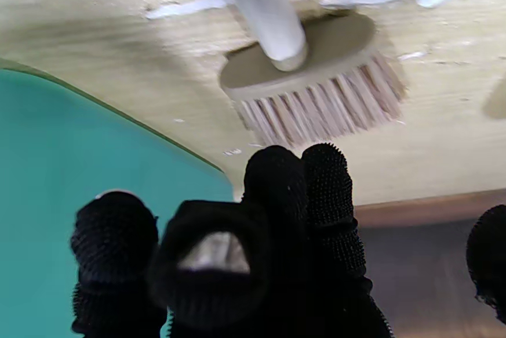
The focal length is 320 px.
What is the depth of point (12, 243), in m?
0.130
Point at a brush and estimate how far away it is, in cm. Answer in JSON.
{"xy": [310, 81], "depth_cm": 14.2}
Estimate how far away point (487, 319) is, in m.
0.410
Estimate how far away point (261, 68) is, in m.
0.146
